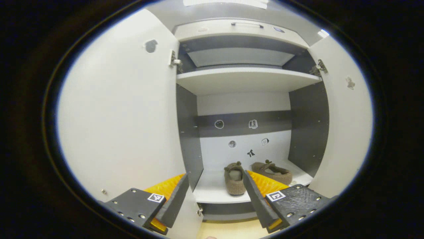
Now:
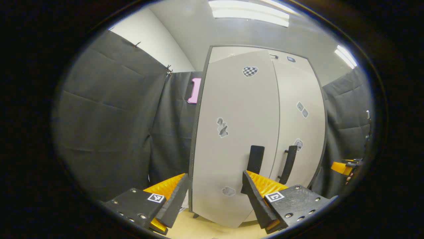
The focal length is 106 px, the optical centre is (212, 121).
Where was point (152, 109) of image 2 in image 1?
hidden
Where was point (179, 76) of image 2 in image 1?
hidden
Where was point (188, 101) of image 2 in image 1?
hidden
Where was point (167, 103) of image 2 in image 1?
hidden
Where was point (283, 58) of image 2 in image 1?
[269, 28]
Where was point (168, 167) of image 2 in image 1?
hidden
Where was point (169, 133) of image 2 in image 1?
hidden
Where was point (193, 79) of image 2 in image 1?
hidden
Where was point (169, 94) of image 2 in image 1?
hidden
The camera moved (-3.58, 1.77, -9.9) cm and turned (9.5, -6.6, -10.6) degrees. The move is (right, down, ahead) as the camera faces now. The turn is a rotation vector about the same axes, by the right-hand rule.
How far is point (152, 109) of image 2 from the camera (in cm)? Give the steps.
Match in image 1: hidden, so can't triangulate
Depth by eye ≈ 97.8 cm
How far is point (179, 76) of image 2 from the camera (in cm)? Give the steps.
Match in image 1: hidden, so can't triangulate
Depth by eye ≈ 109.0 cm
